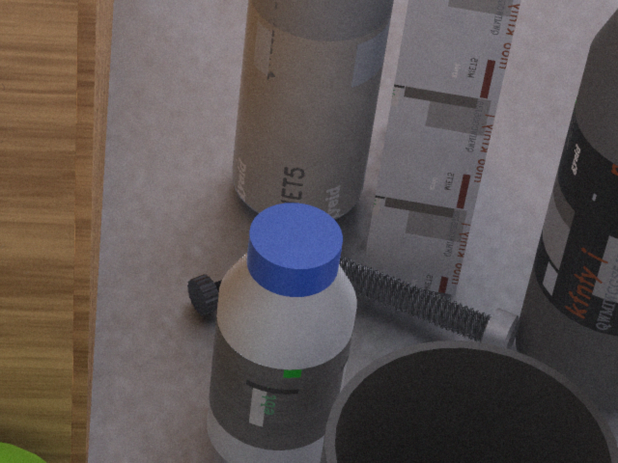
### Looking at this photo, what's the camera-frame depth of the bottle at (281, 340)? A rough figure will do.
61 centimetres

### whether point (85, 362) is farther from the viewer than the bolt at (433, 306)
no

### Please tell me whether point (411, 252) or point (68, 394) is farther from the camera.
point (411, 252)

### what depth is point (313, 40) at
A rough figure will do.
68 centimetres

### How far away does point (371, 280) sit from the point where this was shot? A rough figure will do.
71 centimetres

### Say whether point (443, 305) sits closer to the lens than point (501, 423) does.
no

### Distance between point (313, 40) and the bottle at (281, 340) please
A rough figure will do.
12 centimetres

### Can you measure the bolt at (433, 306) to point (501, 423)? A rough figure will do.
11 centimetres

